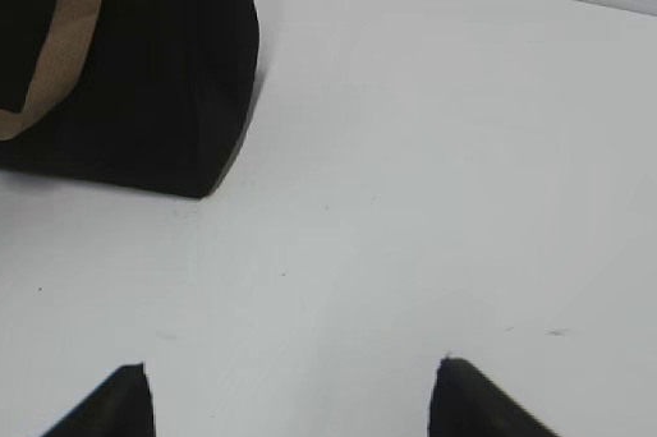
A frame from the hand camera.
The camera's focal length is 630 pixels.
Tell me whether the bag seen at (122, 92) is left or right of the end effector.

Left, as far as I can tell.

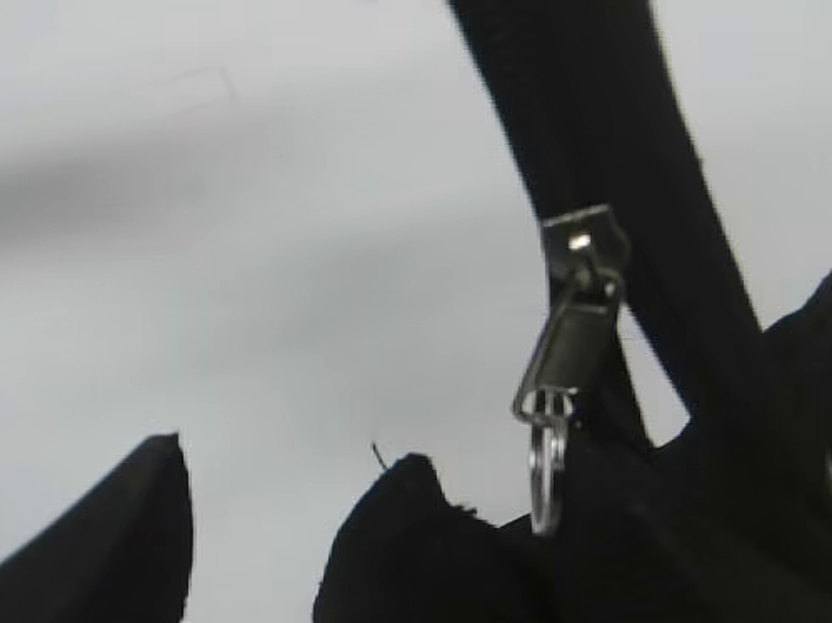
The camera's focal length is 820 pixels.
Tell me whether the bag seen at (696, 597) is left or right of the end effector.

Right, as far as I can tell.

